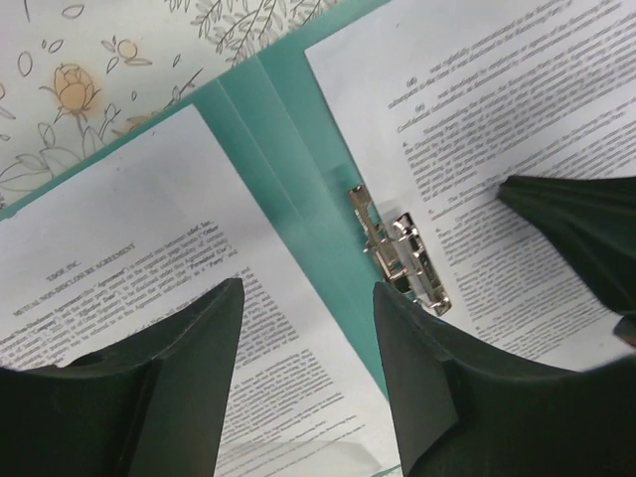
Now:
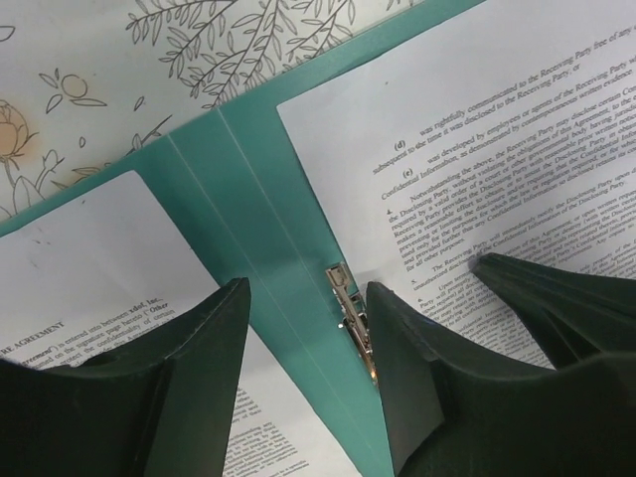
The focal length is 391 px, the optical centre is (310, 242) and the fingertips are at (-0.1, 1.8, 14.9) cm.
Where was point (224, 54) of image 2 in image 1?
[240, 14]
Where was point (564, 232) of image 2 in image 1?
[573, 164]
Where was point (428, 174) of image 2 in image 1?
[439, 108]
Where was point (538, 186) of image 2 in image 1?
[542, 118]
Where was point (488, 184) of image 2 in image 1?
[494, 117]
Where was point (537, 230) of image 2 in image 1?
[547, 162]
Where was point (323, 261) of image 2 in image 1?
[345, 184]
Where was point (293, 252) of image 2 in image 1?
[319, 179]
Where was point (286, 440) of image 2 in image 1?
[322, 369]
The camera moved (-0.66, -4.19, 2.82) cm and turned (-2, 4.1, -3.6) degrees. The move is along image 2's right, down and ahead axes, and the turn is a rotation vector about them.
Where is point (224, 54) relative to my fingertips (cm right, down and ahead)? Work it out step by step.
Same point in image 1: (240, 14)
Lens distortion: small
With the camera's turn undone = (240, 14) rotated by (2, -4.1, 3.6) degrees = (224, -13)
Parallax in y = -13 − 54 = -67 px
Pixels from centre = -13 − 242 = -255 px
Depth = (focal length × move down − pixels from centre × move ahead) ÷ parallax = (391 × (-4.19) − (-255) × 2.82) ÷ (-67) = (-1638.29 − (-719.1)) ÷ (-67) = -919.19 ÷ (-67) = 13.7 cm
Right of the camera = (x − centre x) × depth ÷ focal length = (224 − 310) × 13.7 ÷ 391 = -3.0 cm
Down from the camera = (y − centre y) × depth ÷ focal length = (54 − 242) × 13.7 ÷ 391 = -6.6 cm
Offset = (right, down, depth) − fingertips = (-3.0, -6.6, 13.7) − (-0.1, 1.8, 14.9) = (-2.9, -8.4, -1.2) cm
Between the fingers? no
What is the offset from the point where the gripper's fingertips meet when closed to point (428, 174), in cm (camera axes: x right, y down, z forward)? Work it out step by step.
Same point in image 1: (439, 108)
Lens distortion: small
With the camera's turn undone = (439, 108) rotated by (2, -4.1, 3.6) degrees = (418, 103)
Parallax in y = 103 − 174 = -71 px
Pixels from centre = 103 − 242 = -139 px
Depth = (focal length × move down − pixels from centre × move ahead) ÷ parallax = (391 × (-4.19) − (-139) × 2.82) ÷ (-71) = (-1638.29 − (-391.98)) ÷ (-71) = -1246.31 ÷ (-71) = 17.6 cm
Right of the camera = (x − centre x) × depth ÷ focal length = (428 − 310) × 17.6 ÷ 391 = 5.3 cm
Down from the camera = (y − centre y) × depth ÷ focal length = (174 − 242) × 17.6 ÷ 391 = -3.1 cm
Offset = (right, down, depth) − fingertips = (5.3, -3.1, 17.6) − (-0.1, 1.8, 14.9) = (5.4, -4.9, 2.7) cm
Between the fingers? no
